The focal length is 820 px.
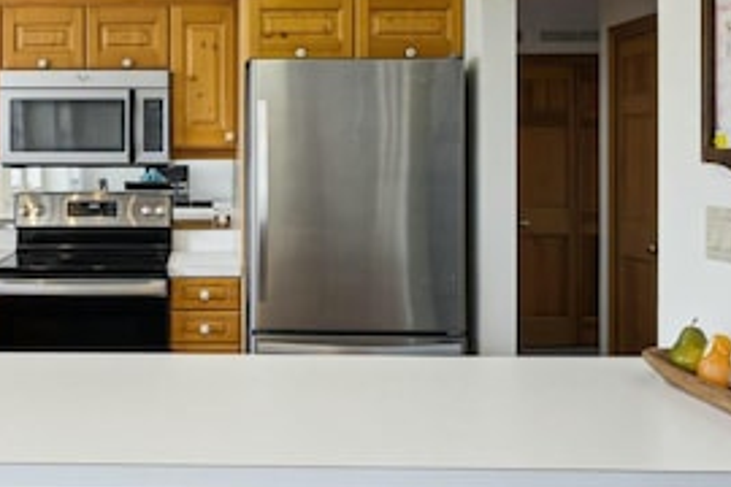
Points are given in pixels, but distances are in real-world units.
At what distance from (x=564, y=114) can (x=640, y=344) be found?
1583 mm

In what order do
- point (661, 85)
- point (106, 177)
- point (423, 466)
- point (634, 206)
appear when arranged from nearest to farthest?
point (423, 466), point (661, 85), point (106, 177), point (634, 206)

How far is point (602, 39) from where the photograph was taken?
16.2ft

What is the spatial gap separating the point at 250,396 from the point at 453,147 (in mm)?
1968

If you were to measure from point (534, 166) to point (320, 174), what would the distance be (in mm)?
2691

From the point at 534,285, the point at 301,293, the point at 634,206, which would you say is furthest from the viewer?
the point at 534,285

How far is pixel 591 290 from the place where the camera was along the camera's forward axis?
566cm

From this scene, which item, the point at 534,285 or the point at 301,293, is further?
the point at 534,285

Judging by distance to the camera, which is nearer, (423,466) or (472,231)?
(423,466)

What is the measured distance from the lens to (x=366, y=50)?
3489mm

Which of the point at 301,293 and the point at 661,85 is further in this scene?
the point at 301,293

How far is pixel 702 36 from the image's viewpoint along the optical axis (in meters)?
1.78

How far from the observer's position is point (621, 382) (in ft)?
5.76

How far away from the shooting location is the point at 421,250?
327 centimetres

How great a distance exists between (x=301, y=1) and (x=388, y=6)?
363 mm

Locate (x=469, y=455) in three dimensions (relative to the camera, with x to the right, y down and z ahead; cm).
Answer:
(14, 30, 128)

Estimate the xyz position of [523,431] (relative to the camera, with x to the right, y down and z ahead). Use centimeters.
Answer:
(23, 29, 140)

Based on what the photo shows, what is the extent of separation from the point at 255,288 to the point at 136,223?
91 centimetres

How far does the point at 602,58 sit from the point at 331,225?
2.44 m

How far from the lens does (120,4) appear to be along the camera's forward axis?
3.59 metres

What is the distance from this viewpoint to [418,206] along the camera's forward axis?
3261 mm

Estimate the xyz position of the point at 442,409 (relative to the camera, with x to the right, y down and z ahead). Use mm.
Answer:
(116, 275, 1490)

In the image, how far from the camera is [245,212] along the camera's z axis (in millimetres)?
3417
